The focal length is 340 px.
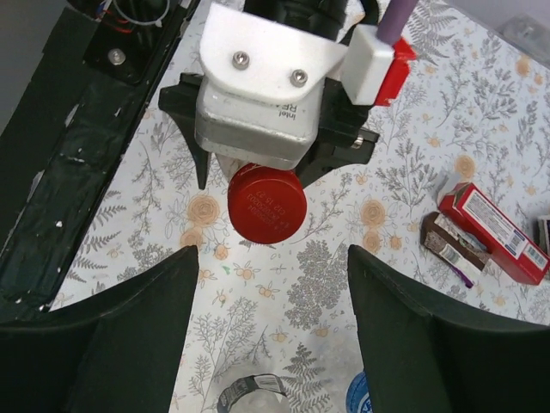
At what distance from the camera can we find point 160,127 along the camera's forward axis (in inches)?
16.59

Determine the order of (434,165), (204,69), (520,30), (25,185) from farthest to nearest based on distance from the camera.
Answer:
(520,30), (434,165), (25,185), (204,69)

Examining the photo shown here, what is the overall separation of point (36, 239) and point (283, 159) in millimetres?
381

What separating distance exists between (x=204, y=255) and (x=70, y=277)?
0.503ft

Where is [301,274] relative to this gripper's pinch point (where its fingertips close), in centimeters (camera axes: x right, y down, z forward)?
(3.6, 6.7, 30.4)

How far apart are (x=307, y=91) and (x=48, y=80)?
412 mm

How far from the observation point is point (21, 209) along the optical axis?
0.38 m

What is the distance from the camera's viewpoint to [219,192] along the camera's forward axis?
1.423 ft

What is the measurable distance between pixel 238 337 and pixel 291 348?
73 millimetres

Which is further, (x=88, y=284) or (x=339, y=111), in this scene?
(x=88, y=284)

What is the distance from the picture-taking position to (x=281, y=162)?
0.13m

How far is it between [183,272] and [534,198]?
644 mm

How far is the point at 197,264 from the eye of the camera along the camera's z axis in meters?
0.15

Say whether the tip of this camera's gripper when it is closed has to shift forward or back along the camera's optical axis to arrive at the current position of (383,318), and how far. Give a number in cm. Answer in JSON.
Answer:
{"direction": "back", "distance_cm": 4.9}

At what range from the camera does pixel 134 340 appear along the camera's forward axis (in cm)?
8.3

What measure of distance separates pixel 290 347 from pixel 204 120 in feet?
1.30

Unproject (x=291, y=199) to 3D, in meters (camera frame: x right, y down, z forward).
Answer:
(0.008, -0.005, 0.163)

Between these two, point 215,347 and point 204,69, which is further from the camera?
point 215,347

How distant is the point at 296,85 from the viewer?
0.366 ft

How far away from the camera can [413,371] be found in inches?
3.10

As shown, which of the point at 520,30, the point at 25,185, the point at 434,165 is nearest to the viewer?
the point at 25,185

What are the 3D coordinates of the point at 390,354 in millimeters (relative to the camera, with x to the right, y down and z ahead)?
(32, 40, 94)

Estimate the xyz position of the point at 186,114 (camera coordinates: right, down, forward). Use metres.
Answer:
(-0.045, -0.048, 0.170)

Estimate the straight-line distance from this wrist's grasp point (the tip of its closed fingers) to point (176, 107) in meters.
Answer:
0.09

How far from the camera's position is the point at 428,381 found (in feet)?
0.23

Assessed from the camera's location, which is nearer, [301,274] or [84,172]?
[84,172]

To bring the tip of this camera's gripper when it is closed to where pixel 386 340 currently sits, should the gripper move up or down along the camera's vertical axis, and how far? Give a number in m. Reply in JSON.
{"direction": "down", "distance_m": 0.019}
